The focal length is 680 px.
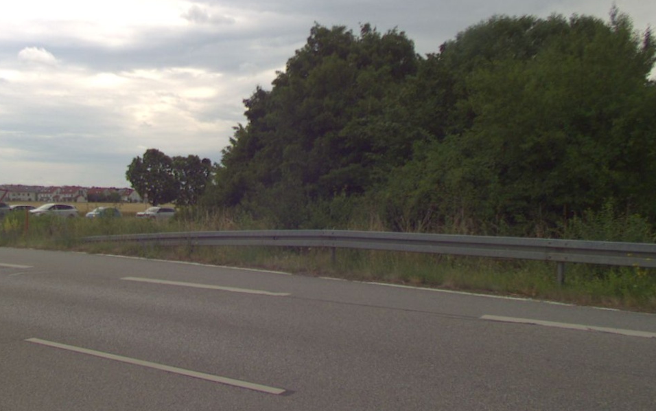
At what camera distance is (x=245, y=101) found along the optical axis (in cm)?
3160

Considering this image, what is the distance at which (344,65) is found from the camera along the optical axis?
28355 mm

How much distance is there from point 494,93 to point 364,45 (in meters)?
14.8

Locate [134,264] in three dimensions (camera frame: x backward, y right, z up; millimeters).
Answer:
(-14219, -4109, -1230)

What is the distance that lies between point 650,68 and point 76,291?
43.2 ft

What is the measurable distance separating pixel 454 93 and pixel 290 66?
10540 millimetres

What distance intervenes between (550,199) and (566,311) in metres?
7.62

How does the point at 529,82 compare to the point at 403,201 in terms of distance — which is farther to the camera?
the point at 403,201

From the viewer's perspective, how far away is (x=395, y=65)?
30.8m

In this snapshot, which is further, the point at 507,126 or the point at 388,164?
the point at 388,164

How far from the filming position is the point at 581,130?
17.1 m

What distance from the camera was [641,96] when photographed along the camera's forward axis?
15.4 metres

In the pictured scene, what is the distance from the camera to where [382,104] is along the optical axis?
25.8 m

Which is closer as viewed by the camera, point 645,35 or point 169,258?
point 169,258

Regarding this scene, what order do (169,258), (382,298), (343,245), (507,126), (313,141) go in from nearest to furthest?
1. (382,298)
2. (343,245)
3. (169,258)
4. (507,126)
5. (313,141)

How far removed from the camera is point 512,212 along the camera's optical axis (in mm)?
16400

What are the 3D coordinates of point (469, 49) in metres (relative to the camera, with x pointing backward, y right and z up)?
(-28.88, 5.48, 6.08)

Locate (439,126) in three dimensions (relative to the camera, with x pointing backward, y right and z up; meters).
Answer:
(-20.77, 3.12, 2.24)

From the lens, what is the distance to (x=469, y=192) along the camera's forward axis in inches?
672

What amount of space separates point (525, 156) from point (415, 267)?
6.21m

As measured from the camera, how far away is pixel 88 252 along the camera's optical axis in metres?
16.7

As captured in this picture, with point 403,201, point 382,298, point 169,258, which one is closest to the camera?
point 382,298

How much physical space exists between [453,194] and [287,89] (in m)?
11.9
